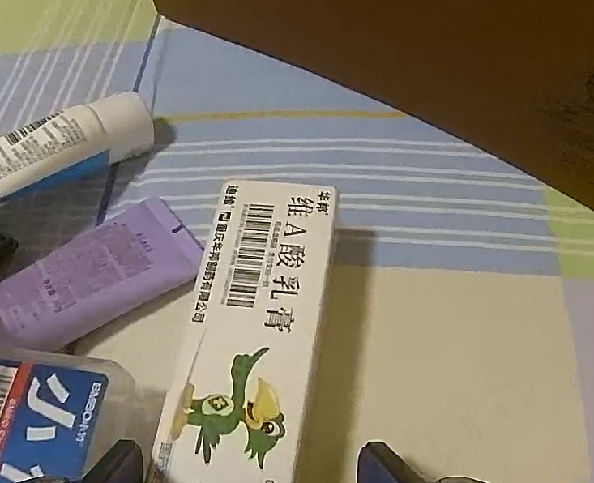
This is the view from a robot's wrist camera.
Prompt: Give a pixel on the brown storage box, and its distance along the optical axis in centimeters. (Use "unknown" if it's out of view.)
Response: [454, 17], 19 centimeters

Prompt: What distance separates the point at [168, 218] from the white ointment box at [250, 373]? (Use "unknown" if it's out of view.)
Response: approximately 9 centimeters

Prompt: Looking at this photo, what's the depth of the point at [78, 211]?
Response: approximately 23 centimeters

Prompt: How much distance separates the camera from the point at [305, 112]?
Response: approximately 25 centimeters

